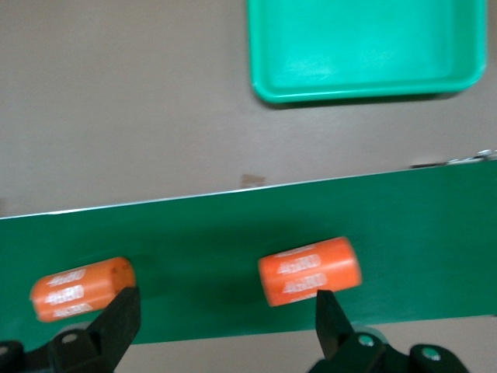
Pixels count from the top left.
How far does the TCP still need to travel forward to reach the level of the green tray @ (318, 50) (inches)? 8 inches
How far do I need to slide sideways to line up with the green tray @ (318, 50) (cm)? right: 9 centimeters
